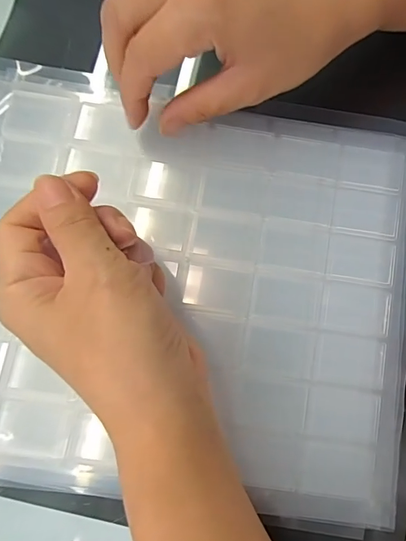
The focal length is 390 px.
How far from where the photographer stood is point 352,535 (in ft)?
0.613

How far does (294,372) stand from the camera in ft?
0.692

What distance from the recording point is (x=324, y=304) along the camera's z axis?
0.722 feet

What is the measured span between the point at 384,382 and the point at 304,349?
0.050 m

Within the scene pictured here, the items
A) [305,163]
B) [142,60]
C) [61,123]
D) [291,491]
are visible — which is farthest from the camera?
[61,123]

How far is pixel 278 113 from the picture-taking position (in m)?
0.259

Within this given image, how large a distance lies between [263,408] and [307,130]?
177 millimetres

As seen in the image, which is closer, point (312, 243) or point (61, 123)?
point (312, 243)

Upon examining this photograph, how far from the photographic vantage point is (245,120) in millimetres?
257

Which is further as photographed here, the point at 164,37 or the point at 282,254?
the point at 282,254

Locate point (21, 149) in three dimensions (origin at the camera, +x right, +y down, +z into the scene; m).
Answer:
(-0.104, -0.071, 0.274)

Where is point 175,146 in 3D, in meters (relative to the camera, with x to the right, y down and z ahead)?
(-0.011, -0.076, 0.262)

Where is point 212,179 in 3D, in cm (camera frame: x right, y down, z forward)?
(1.1, -5.5, 25.1)

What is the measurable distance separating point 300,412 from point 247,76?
186 millimetres

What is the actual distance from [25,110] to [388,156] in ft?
0.756

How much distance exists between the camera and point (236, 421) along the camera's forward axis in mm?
207

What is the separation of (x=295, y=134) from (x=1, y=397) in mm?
232

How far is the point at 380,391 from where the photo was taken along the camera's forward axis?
0.200 m

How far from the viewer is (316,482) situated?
19.2 centimetres

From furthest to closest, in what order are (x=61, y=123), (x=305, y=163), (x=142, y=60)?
(x=61, y=123) → (x=305, y=163) → (x=142, y=60)

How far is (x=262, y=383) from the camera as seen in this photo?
21.1 centimetres

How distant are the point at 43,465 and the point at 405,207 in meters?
0.258
